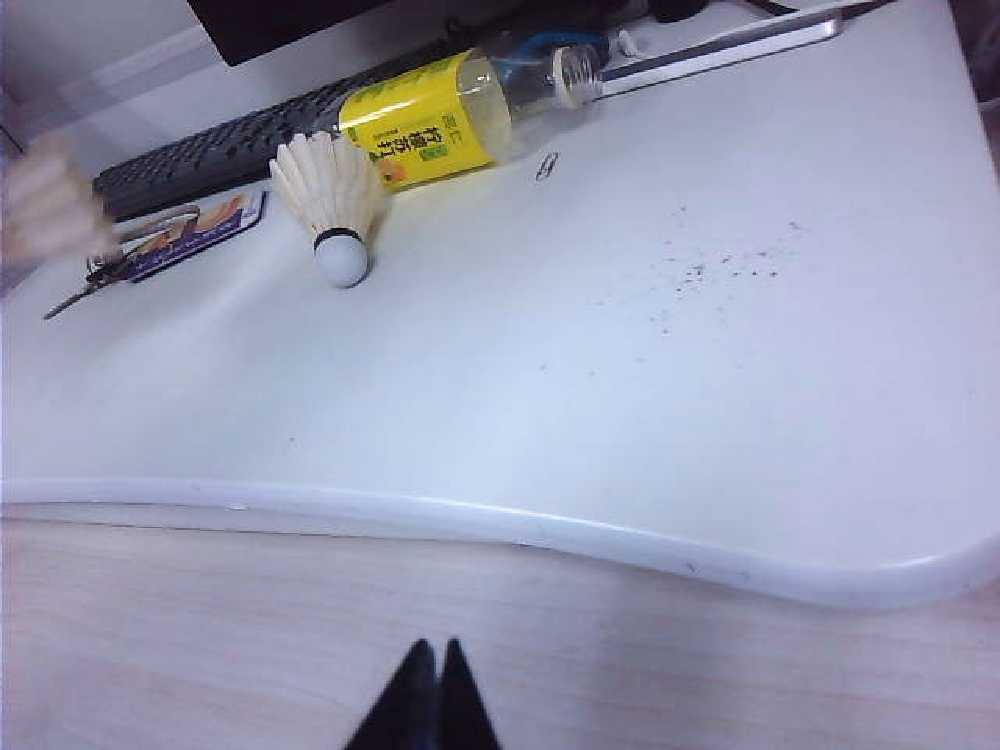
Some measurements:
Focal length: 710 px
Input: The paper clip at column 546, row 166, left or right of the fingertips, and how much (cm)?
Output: 2.2 centimetres right
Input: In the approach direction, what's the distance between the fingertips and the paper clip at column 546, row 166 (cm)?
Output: 33.2 centimetres
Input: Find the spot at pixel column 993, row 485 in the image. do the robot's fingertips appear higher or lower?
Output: lower
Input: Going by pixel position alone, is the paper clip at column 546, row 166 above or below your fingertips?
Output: above
